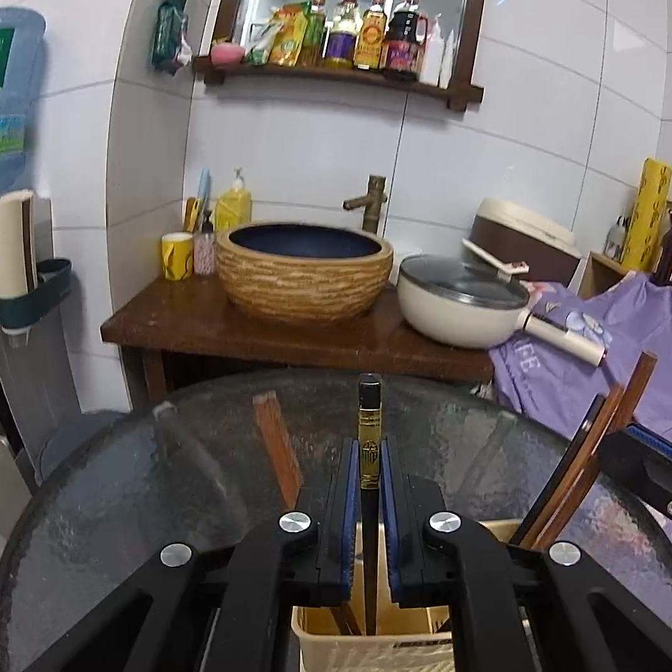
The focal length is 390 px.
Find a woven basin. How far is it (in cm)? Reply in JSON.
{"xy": [290, 272], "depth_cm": 65.7}
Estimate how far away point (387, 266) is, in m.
0.78
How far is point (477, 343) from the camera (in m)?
0.75
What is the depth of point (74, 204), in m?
0.57
